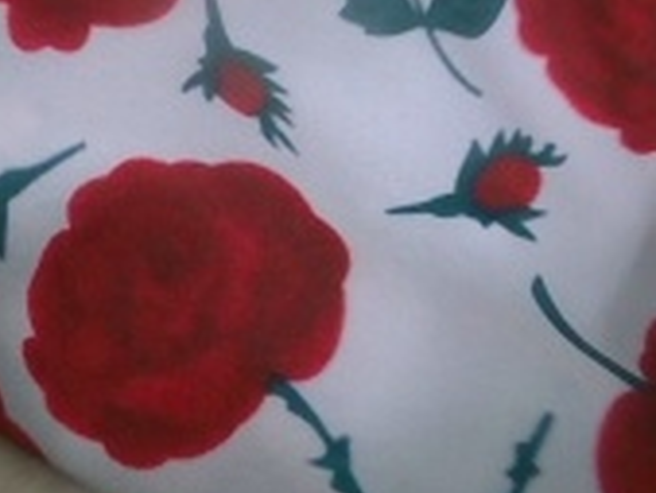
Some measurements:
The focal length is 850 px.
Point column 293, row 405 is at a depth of eighty-two millimetres.
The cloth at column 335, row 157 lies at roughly eighty-six millimetres from the camera.
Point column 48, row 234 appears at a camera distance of ninety-one millimetres.
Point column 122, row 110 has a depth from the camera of ninety-four millimetres.
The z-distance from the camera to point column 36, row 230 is ninety-one millimetres.
